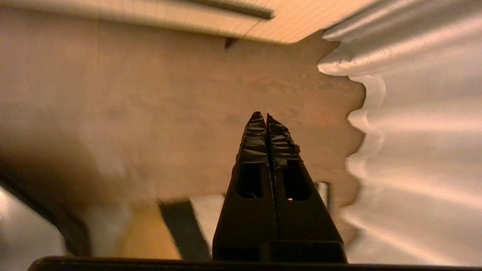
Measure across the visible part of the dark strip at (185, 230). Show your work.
Real size ≈ 7.3 cm
Edges: (172, 236), (198, 226)
Size in the image = √((198 − 172)² + (236 − 226)²) = 28 px
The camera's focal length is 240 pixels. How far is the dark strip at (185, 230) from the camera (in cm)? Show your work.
Distance = focal length × real size ÷ size in the image = 240 × 7.3 ÷ 28 = 62.6 cm
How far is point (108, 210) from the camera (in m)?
0.602
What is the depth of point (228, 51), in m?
0.733
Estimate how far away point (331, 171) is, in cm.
85.1
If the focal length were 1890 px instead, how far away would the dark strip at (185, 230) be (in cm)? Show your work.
Distance = focal length × real size ÷ size in the image = 1890 × 7.3 ÷ 28 = 492.8 cm
